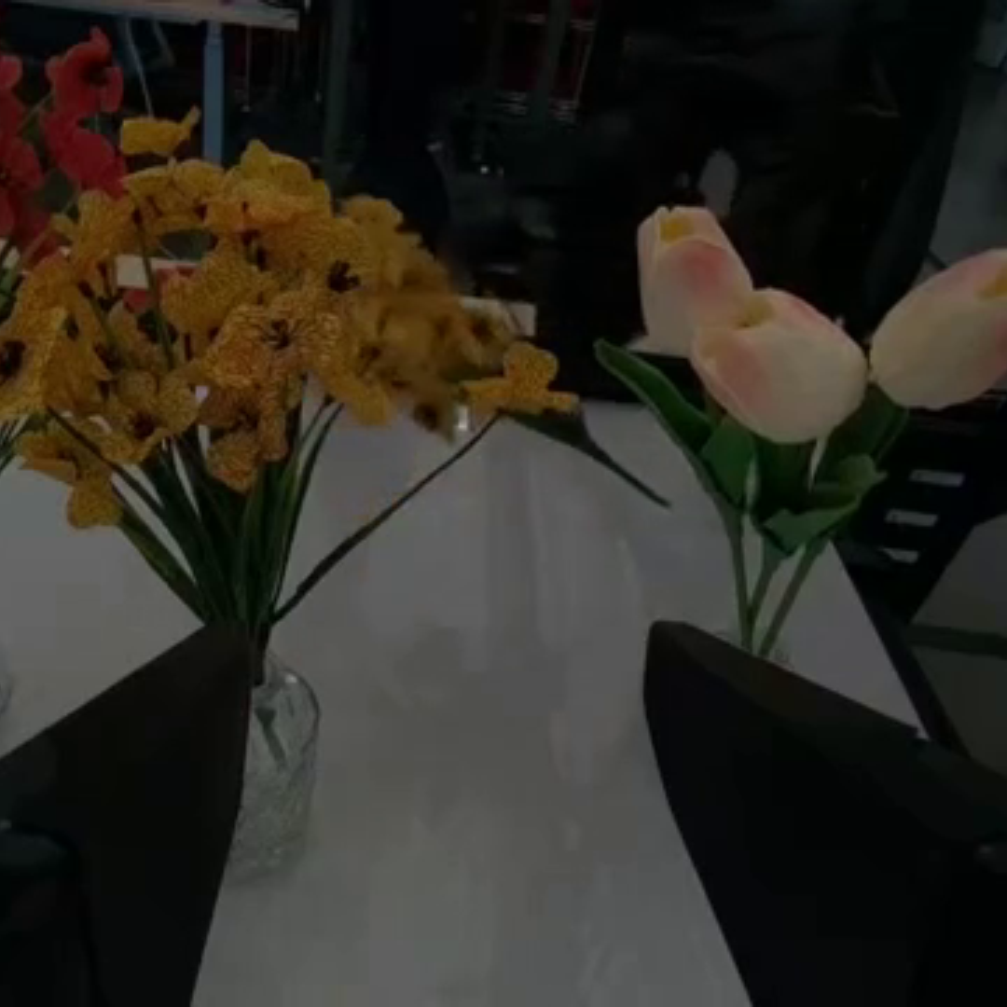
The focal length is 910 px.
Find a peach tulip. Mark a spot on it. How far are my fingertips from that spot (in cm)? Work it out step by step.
Where the fingertips would meet: at (459, 669), depth: about 11.0 cm
Peach tulip: at (963, 323), depth: about 21.9 cm
Forward = object depth - fingertip depth = 21.9 - 11.0 = 10.9 cm
Right of the fingertips: about 13.3 cm
Down from the fingertips: about -6.5 cm
Straight-line distance = sqrt(forward^2 + right^2 + down^2) = sqrt(10.9^2 + 13.3^2 + (-6.5)^2) = 18.4 cm
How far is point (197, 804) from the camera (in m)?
0.082
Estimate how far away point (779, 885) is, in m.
0.078
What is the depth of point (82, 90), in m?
0.335
